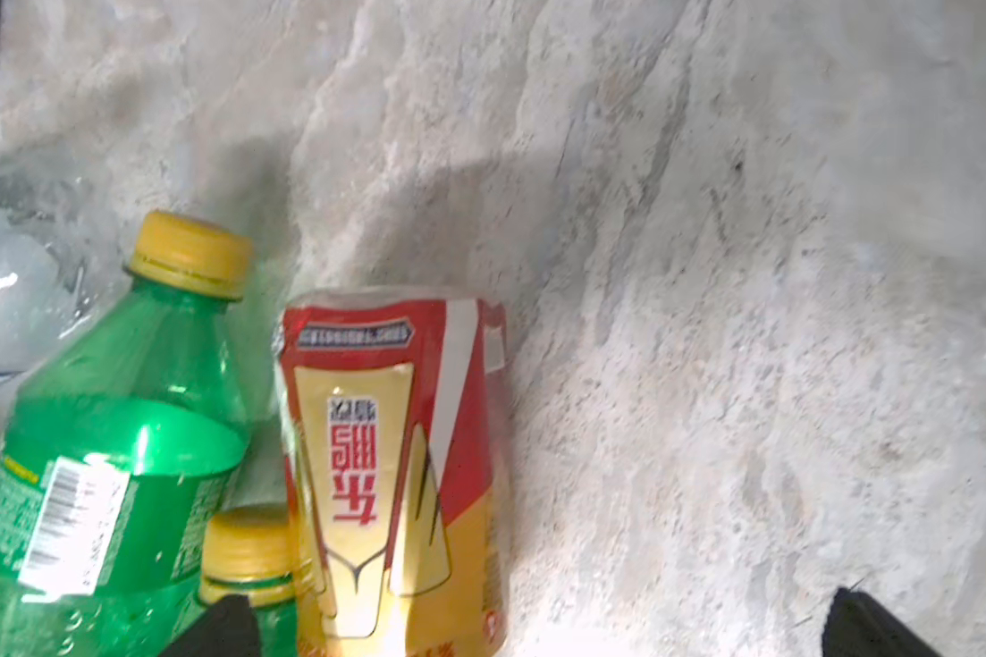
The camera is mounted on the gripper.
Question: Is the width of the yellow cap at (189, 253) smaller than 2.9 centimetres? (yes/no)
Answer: yes

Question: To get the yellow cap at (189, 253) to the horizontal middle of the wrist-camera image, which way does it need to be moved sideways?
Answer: right

